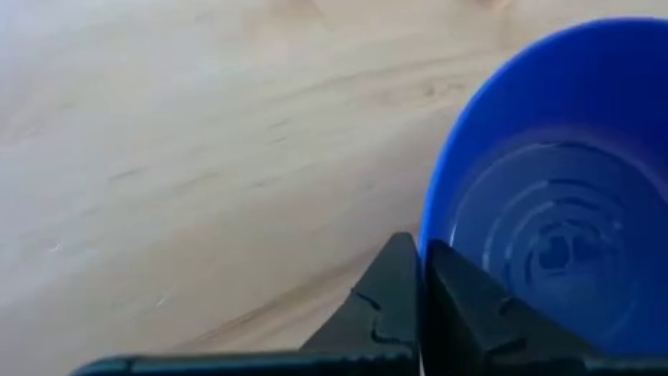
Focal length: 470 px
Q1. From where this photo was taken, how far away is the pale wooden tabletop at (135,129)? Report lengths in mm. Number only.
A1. 148

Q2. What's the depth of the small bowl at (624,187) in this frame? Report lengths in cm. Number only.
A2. 13.5

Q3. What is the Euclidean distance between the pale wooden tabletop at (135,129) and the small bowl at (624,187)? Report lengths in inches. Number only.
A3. 6.0

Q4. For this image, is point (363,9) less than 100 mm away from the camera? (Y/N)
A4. N

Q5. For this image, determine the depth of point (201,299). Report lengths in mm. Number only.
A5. 135

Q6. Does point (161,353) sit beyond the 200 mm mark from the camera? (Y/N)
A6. N

